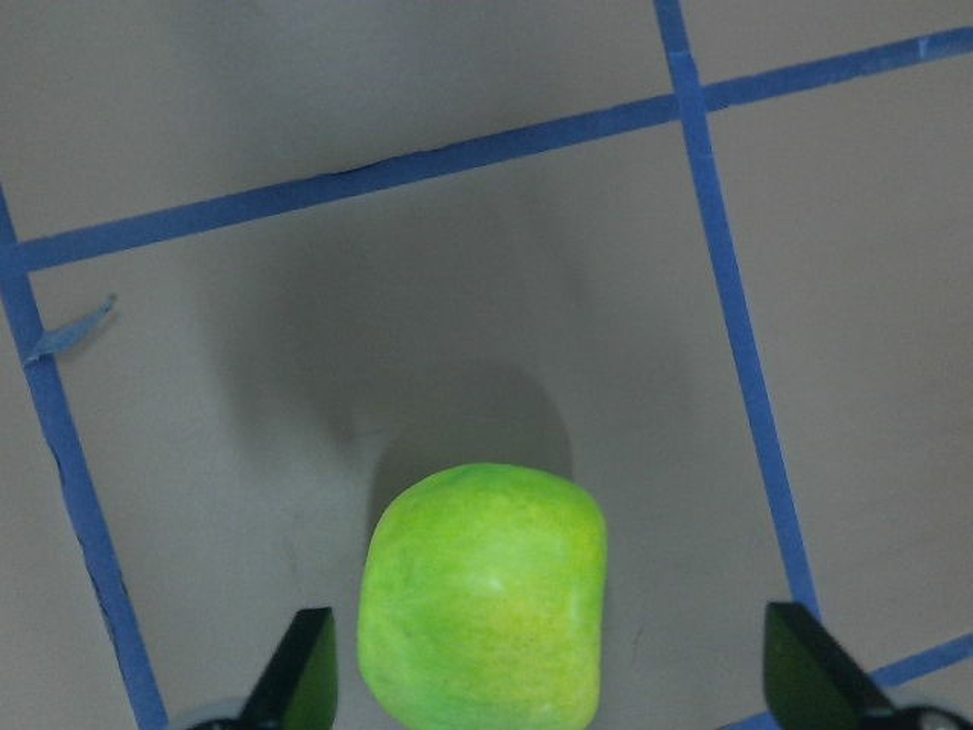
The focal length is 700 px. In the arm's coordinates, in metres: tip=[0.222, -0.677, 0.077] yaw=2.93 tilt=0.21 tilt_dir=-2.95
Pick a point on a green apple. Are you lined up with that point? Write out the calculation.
Green apple: at (484, 578)
Going straight down, the gripper lands at: (528, 596)
Gap right in the picture ~ -0.011 m
Gap up in the picture ~ 0.005 m
Picture right, in the arm's axes = (cos(yaw), sin(yaw)) = (cos(2.93), sin(2.93)) = (-0.978, 0.210)
Picture up, in the arm's axes = (-sin(yaw), cos(yaw)) = (-0.210, -0.978)
Move = gap right * picture right + gap up * picture up = -0.011 * (-0.978, 0.210) + 0.005 * (-0.210, -0.978) = (0.010, -0.007) m
Target = tip + move = (0.222, -0.677) + (0.010, -0.007) = (0.232, -0.684) m
Distance to move = sqrt(0.010**2 + (-0.007)**2) = 0.012 m
Lined up (within 0.02 m)? 0.012 < 0.02, so yes
